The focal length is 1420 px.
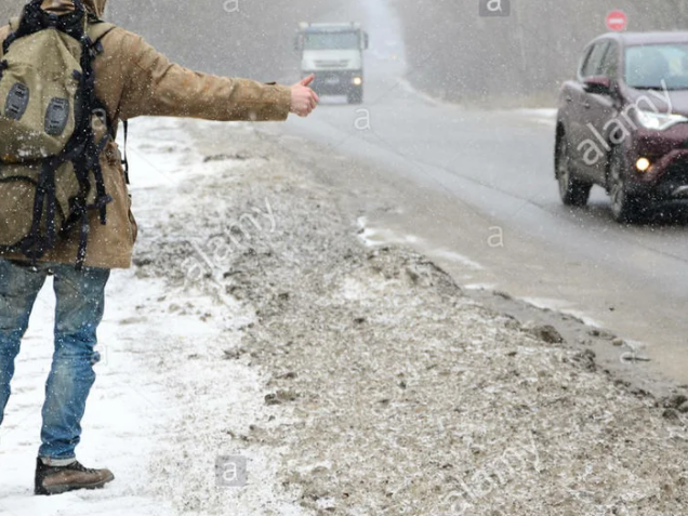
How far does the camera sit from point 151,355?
7185 mm

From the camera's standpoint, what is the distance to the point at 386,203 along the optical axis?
15203 millimetres

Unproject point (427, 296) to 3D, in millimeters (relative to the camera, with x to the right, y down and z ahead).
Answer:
(503, 233, 8528)

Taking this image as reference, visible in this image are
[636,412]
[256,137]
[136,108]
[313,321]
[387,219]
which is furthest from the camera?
[256,137]

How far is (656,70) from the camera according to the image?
13.4m

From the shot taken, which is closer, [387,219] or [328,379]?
[328,379]

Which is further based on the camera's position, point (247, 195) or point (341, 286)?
point (247, 195)

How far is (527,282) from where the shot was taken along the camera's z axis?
9800 millimetres

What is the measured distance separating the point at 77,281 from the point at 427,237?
25.2 ft

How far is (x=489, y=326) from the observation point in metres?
7.58

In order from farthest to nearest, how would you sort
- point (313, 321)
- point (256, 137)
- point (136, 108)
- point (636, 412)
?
point (256, 137), point (313, 321), point (636, 412), point (136, 108)

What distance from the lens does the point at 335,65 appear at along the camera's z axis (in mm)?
45064

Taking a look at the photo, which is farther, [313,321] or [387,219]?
[387,219]

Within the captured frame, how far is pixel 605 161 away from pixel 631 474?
8.67 meters

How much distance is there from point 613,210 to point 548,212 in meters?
0.68

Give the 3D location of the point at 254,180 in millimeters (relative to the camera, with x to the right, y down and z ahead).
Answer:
(-984, -859, 15653)

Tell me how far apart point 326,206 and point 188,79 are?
9.25 m

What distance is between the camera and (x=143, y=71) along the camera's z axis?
4.74 meters

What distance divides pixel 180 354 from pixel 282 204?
607 centimetres

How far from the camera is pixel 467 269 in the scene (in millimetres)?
10432

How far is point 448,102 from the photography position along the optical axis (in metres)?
58.0

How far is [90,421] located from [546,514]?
212 cm

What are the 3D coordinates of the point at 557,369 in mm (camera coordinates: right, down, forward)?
(984, 513, 6556)
